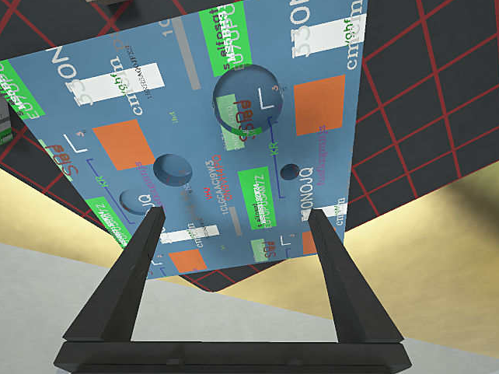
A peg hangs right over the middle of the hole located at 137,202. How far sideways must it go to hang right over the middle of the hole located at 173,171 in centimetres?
About 4.0 cm
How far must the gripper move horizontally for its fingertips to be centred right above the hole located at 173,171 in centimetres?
About 4.2 cm
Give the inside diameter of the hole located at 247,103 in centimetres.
About 3.9 cm
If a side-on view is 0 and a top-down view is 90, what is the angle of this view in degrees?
About 54 degrees
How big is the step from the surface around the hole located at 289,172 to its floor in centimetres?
About 1.6 cm
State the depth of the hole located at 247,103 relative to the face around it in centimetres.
About 1.0 cm
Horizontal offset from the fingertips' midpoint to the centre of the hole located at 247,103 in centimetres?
About 4.7 cm
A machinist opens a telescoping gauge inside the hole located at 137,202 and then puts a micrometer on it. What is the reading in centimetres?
About 2.5 cm
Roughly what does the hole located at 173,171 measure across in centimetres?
About 2.6 cm
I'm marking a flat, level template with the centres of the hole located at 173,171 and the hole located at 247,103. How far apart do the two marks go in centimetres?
About 6.5 cm
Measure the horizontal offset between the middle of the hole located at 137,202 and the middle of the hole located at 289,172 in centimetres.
About 11.1 cm
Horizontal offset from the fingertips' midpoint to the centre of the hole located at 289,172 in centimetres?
About 3.6 cm
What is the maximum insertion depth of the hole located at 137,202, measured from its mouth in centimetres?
About 0.3 cm
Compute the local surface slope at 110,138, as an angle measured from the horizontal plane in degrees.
About 0 degrees
